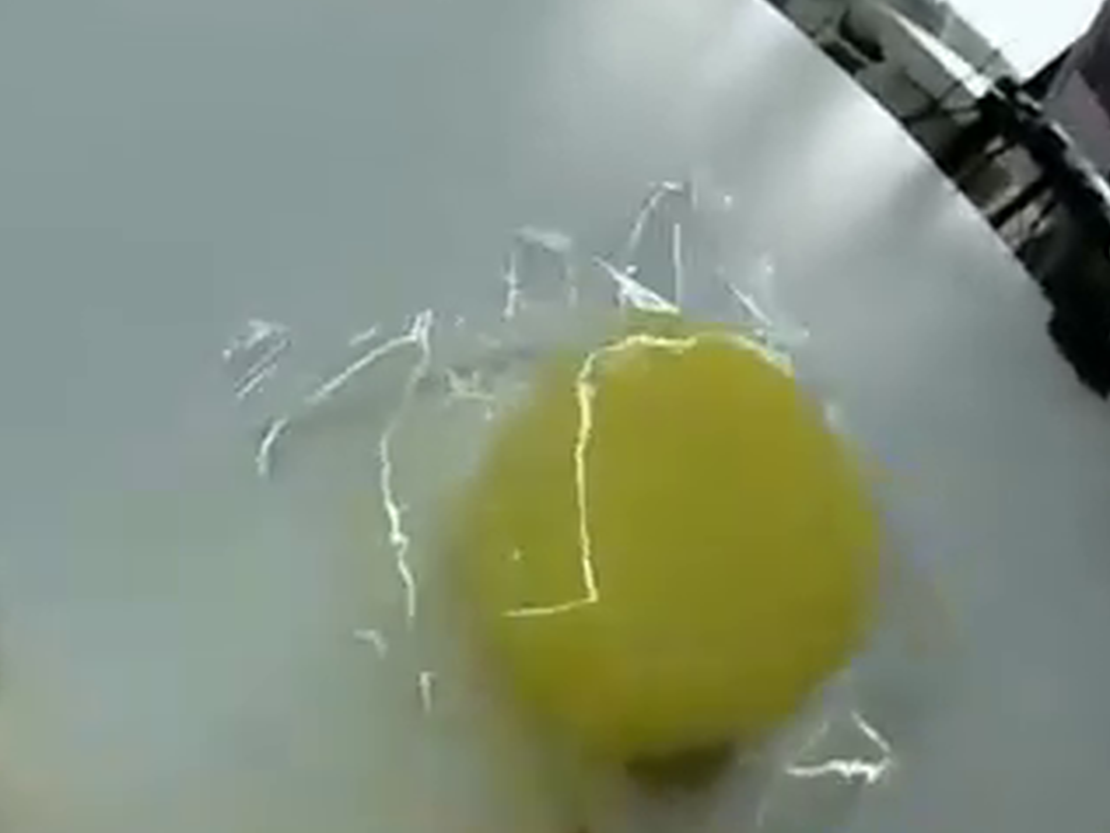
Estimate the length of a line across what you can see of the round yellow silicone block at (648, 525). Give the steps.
Real span ~ 7.1 cm
Edges: (545, 382), (787, 720)
Span in pixels = sqrt((787 - 545)**2 + (720 - 382)**2) = 416 px
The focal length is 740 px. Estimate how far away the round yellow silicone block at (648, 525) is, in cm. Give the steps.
Distance from the camera = focal length * real span / span in pixels = 740 * 7.1 / 416 = 12.6 cm
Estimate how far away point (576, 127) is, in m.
0.251
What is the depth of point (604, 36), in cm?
32.0
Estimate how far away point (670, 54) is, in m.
0.358
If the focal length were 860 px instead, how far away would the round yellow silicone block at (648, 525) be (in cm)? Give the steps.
Distance from the camera = focal length * real span / span in pixels = 860 * 7.1 / 416 = 14.7 cm
